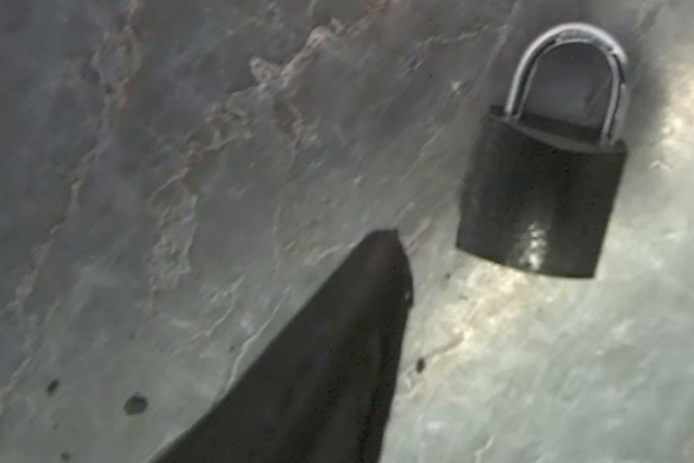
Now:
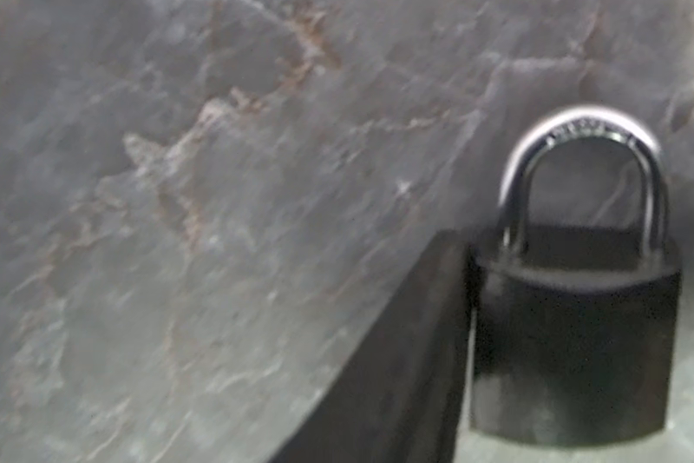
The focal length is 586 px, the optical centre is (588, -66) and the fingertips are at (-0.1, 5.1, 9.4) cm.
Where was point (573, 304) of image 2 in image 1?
[553, 157]
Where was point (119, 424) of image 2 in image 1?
[233, 300]
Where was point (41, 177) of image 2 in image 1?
[185, 96]
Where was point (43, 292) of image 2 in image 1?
[180, 190]
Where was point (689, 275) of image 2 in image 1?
[634, 154]
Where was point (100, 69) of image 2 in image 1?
[235, 9]
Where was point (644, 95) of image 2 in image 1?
[622, 5]
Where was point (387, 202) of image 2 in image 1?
[443, 98]
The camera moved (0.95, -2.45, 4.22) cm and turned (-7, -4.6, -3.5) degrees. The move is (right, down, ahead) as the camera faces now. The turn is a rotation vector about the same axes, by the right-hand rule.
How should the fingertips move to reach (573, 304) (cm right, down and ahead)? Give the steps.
Same point in image 1: (553, 157)
Lens distortion: small
Without the rotation = (553, 157) rotated by (7, 4.6, 3.5) degrees = (590, 77)
Parallax in y = 77 - 304 = -227 px
Pixels from centre = 77 - (-66) = 143 px
Depth = (focal length · move down - pixels from centre · move ahead) / parallax = (586 · (-2.45) - 143 · 4.22) / (-227) = (-1435.7 - 603.46) / (-227) = -2039.16 / (-227) = 9.0 cm
Right of the camera ≈ -0.2 cm
Down from the camera ≈ 5.3 cm
Offset = (right, down, depth) - fingertips = (-0.2, 5.3, 9.0) - (-0.1, 5.1, 9.4) = (-0.1, 0.2, -0.4) cm
Between the fingers? yes
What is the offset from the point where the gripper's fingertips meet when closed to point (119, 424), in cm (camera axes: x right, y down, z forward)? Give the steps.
Same point in image 1: (233, 300)
Lens distortion: small
Without the rotation = (233, 300) rotated by (7, 4.6, 3.5) degrees = (296, 176)
Parallax in y = 176 - 424 = -248 px
Pixels from centre = 176 - (-66) = 242 px
Depth = (focal length · move down - pixels from centre · move ahead) / parallax = (586 · (-2.45) - 242 · 4.22) / (-248) = (-1435.7 - 1021.24) / (-248) = -2456.94 / (-248) = 9.9 cm
Right of the camera ≈ -8.0 cm
Down from the camera ≈ 7.8 cm
Offset = (right, down, depth) - fingertips = (-8.0, 7.8, 9.9) - (-0.1, 5.1, 9.4) = (-7.9, 2.7, 0.5) cm
Between the fingers? no
